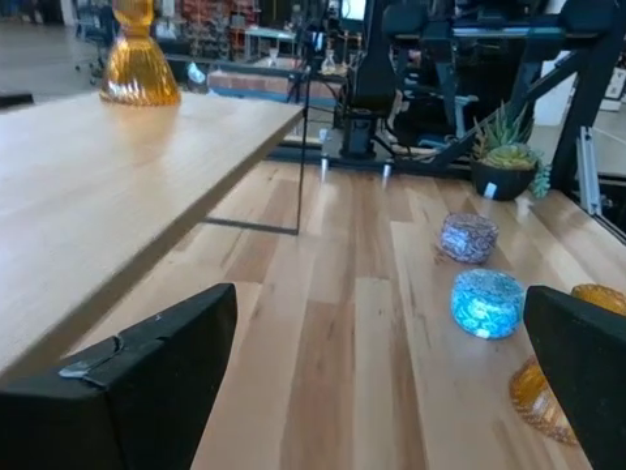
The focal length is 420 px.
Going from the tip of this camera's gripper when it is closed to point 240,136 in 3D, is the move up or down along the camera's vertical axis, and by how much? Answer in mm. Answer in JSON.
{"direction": "up", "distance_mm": 95}

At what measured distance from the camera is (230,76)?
1.81m

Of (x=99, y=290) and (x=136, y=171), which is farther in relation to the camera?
(x=136, y=171)

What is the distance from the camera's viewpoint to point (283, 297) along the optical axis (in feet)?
1.29

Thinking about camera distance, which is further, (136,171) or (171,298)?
(171,298)

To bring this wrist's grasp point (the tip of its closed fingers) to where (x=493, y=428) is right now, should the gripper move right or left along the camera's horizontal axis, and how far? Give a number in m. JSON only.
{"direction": "right", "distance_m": 0.102}

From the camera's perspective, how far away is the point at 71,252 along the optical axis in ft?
0.53

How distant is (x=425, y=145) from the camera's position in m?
0.78

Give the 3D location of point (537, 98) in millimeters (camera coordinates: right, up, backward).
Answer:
(359, 217, -645)

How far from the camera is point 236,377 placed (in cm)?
30.4

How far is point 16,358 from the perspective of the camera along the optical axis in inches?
4.50

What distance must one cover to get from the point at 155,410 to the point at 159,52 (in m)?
0.39

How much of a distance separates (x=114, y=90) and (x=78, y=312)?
1.019 ft

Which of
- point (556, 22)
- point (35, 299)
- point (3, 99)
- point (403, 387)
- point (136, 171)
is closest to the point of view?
point (35, 299)

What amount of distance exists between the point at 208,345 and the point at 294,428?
0.20 meters

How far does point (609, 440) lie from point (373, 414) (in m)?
0.22

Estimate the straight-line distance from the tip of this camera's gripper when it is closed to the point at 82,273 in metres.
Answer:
0.11

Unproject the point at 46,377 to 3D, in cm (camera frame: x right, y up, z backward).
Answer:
(-3.8, -2.1, -6.3)

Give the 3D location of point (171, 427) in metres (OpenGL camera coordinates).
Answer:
(-0.025, -0.035, -0.078)

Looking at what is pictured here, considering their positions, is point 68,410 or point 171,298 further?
point 171,298

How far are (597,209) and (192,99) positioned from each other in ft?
1.97

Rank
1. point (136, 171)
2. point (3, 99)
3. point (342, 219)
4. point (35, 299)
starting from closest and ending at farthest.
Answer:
point (35, 299)
point (136, 171)
point (342, 219)
point (3, 99)

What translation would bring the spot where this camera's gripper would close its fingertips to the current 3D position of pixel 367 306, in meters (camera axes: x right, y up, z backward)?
(0.032, -0.046, -0.279)

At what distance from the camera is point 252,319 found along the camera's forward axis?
0.36 m

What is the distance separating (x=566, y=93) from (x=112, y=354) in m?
0.79

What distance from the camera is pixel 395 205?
1.993 ft

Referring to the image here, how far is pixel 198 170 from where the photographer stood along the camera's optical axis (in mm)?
252
